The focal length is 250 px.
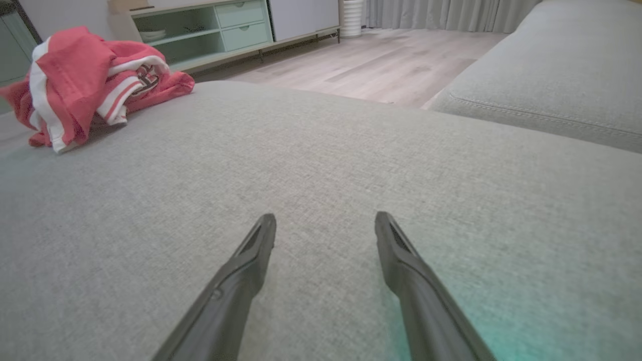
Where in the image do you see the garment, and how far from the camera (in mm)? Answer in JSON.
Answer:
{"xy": [75, 75], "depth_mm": 248}

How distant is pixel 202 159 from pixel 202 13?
2.130 meters

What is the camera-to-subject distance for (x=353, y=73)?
172.7 centimetres

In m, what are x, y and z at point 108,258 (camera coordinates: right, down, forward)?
(-0.110, 0.030, 0.125)

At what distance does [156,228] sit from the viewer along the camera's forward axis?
136 millimetres

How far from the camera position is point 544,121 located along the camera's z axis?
318mm

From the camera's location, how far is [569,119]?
305 millimetres

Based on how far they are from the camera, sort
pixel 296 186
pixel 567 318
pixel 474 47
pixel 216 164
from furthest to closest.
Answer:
1. pixel 474 47
2. pixel 216 164
3. pixel 296 186
4. pixel 567 318

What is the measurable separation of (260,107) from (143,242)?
19.5cm

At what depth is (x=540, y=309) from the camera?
0.271 feet

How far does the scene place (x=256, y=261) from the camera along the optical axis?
3.22 inches

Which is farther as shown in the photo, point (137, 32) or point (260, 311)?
point (137, 32)

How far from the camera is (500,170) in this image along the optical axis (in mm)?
147

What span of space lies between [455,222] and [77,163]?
1.013 feet

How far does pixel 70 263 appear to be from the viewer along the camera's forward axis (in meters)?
0.126

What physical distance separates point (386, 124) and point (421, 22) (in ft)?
12.220

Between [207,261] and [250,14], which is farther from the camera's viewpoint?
[250,14]

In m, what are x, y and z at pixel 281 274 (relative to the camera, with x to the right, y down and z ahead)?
(-0.017, 0.031, 0.105)
